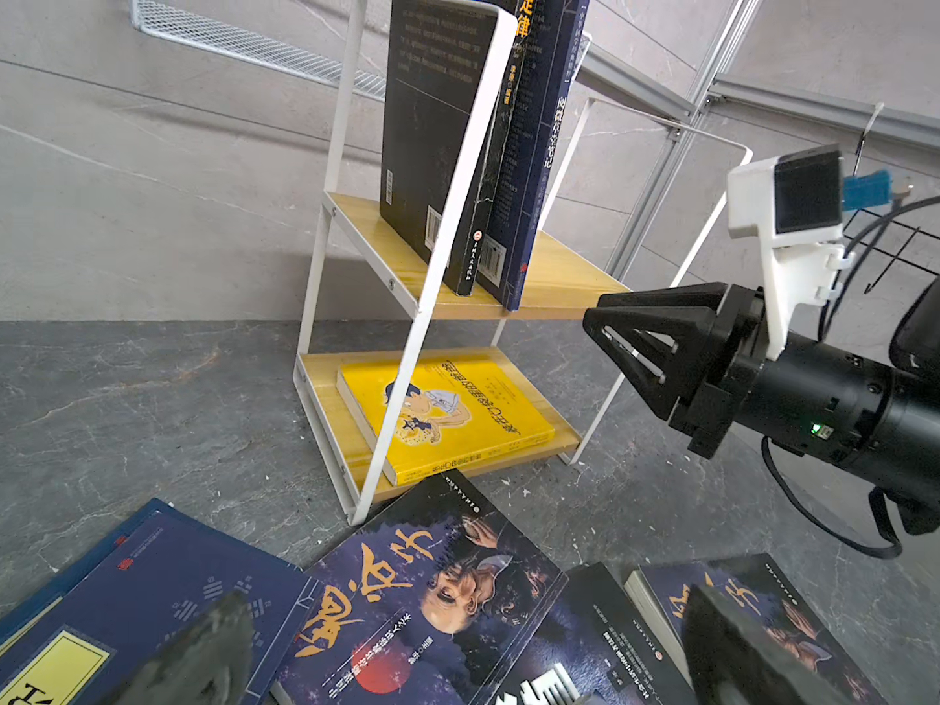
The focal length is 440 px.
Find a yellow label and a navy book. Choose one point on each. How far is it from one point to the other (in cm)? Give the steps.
Yellow label: at (38, 694), depth ~ 22.5 cm
Navy book: at (552, 44), depth ~ 23.7 cm
Offset in the image plane ~ 42.1 cm
Depth offset = 23.7 - 22.5 = 1.2 cm
Distance = sqrt(offset in the image plane**2 + depth offset**2) = sqrt(42.1**2 + 1.2**2) = 42.1 cm
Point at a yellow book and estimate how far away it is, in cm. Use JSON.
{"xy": [470, 419], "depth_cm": 46.9}
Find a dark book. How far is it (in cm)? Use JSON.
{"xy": [440, 595], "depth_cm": 32.6}
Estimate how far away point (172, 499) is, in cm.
34.9
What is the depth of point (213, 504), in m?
0.357
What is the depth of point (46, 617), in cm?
24.9
